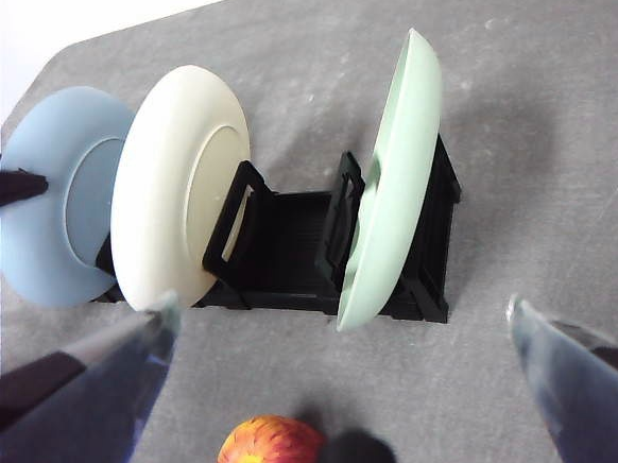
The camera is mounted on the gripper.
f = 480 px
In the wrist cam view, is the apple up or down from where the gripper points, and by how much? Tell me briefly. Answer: The apple is 15.8 centimeters down.
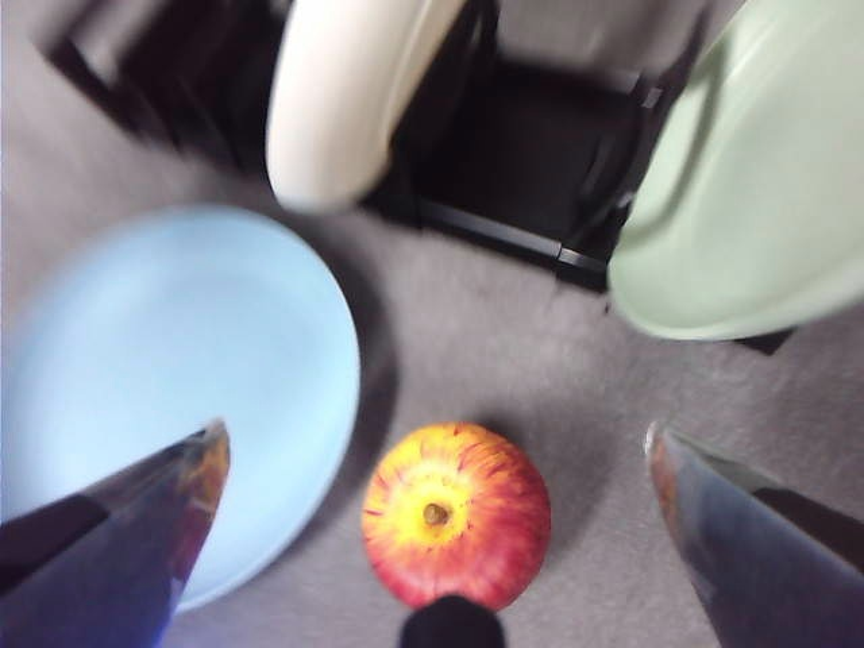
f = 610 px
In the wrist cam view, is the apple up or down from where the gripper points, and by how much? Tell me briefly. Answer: The apple is 6.7 centimeters down.
